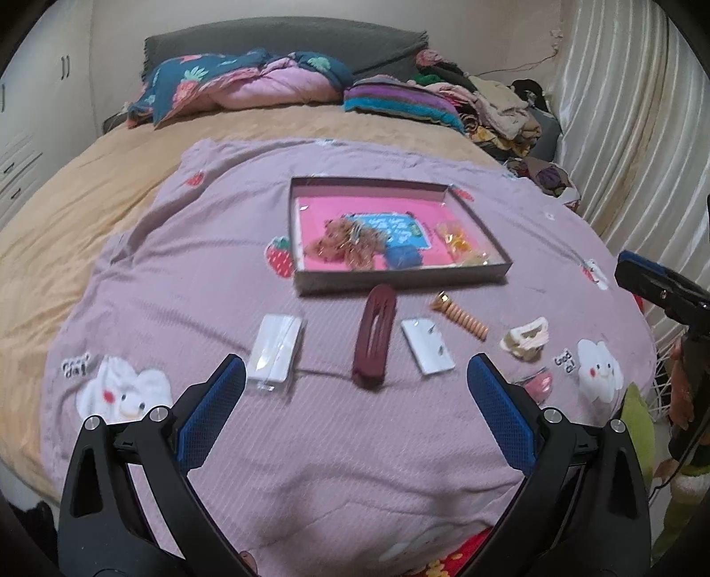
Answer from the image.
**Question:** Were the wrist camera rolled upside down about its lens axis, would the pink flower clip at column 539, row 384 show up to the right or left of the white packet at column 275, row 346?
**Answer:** left

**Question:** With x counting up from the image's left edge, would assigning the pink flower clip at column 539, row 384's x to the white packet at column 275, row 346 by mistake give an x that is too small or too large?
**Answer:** too large

